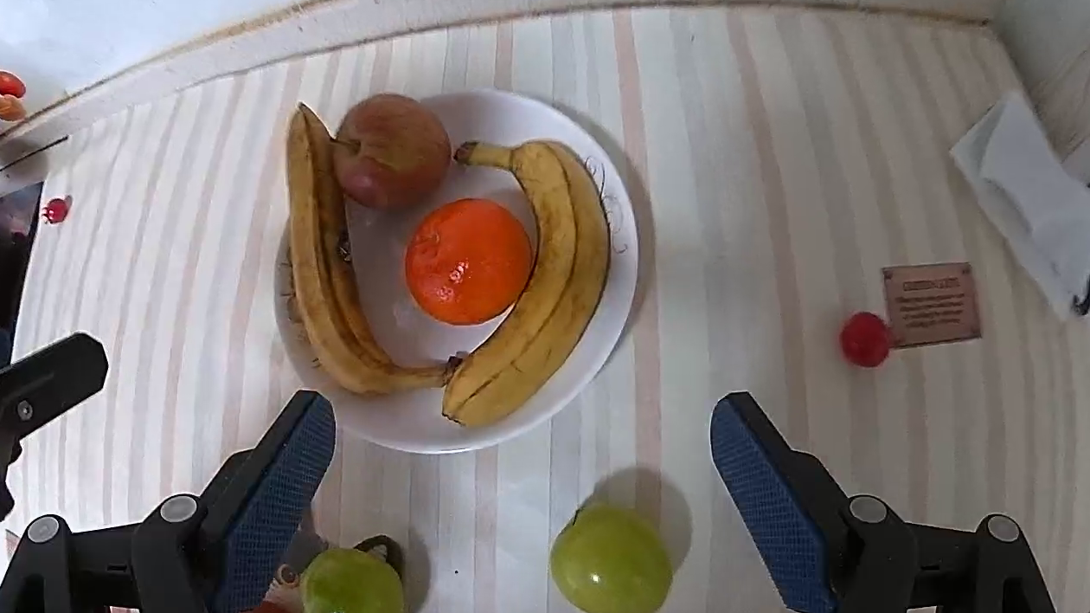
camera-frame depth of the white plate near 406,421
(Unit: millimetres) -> ~264 millimetres
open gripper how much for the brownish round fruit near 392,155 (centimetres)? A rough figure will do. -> ~7 centimetres
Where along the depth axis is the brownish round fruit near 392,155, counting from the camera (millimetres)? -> ~266 millimetres
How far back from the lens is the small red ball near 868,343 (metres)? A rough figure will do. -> ~0.24 metres
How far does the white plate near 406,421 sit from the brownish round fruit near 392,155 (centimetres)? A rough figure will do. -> ~14 centimetres
